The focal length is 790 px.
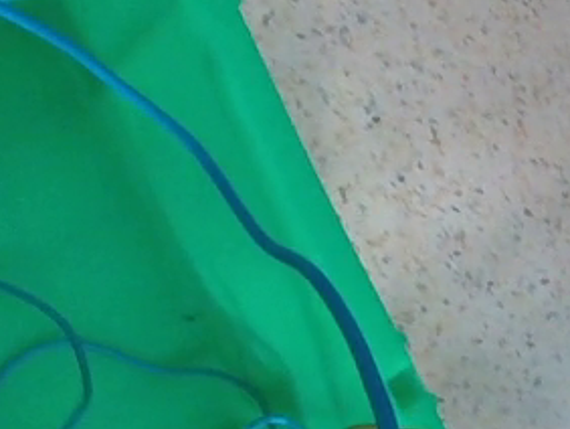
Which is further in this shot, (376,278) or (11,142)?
(376,278)

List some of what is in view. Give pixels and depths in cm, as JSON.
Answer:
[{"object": "green bin", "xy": [37, 132], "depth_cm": 20.4}]

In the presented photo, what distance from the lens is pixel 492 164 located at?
0.264 m

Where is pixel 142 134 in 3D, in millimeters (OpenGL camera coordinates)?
(-35, 20, -202)

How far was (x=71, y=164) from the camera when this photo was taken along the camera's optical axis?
20.7cm

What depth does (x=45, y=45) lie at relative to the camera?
0.207 metres

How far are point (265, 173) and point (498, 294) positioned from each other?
137 mm

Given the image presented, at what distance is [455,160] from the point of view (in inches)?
10.17

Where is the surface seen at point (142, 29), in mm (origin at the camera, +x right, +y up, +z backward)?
(-28, 37, -161)

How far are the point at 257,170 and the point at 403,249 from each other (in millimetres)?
108

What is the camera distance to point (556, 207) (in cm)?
27.2

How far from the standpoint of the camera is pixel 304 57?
242 millimetres

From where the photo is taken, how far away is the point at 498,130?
267 millimetres

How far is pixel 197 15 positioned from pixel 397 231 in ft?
0.395

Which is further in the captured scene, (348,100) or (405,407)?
(348,100)

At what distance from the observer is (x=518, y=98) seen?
10.77 inches

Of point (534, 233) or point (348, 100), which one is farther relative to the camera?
point (534, 233)
